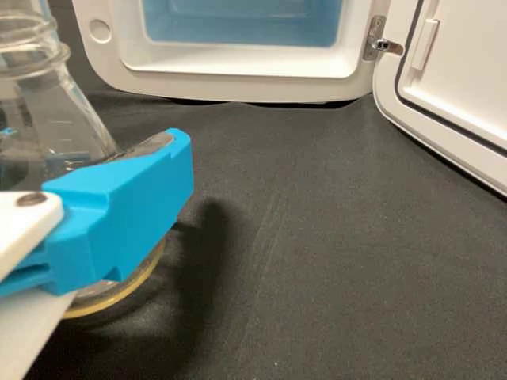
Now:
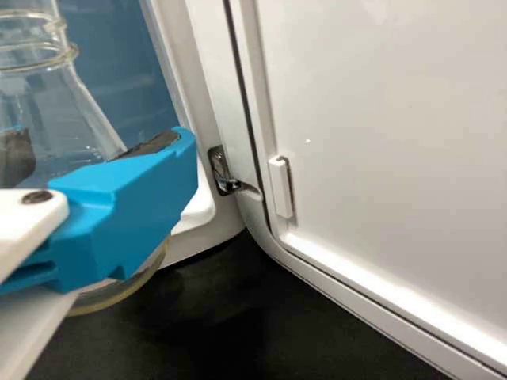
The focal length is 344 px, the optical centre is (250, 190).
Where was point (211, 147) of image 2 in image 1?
[377, 15]
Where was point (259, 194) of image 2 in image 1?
[401, 53]
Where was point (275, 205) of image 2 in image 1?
[412, 59]
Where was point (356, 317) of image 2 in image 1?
[435, 153]
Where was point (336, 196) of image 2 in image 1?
[466, 48]
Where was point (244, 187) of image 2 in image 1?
[389, 48]
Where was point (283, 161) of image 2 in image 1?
[436, 21]
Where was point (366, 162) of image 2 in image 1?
[500, 17]
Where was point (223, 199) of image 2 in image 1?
[364, 62]
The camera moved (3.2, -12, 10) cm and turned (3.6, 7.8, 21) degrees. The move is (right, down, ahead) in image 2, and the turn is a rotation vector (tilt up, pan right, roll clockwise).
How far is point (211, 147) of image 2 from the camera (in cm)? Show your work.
Same point in image 1: (377, 15)
Lens distortion: small
With the camera's turn undone = (377, 15) rotated by (-3.6, -7.8, -21) degrees = (262, 22)
Parallax in y = 22 − 147 = -125 px
Pixels from centre = 22 − 190 = -168 px
Depth = (focal length × move down − pixels from centre × move ahead) / parallax = (344 × (-12) − (-168) × 10) / (-125) = (-4128 − (-1680)) / (-125) = -2448 / (-125) = 19.6 cm
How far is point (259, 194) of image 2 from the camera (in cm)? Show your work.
Same point in image 1: (401, 53)
Lens distortion: small
With the camera's turn undone = (401, 53) rotated by (-3.6, -7.8, -21) degrees = (295, 48)
Parallax in y = 48 − 194 = -146 px
Pixels from centre = 48 − 190 = -142 px
Depth = (focal length × move down − pixels from centre × move ahead) / parallax = (344 × (-12) − (-142) × 10) / (-146) = (-4128 − (-1420)) / (-146) = -2708 / (-146) = 18.5 cm
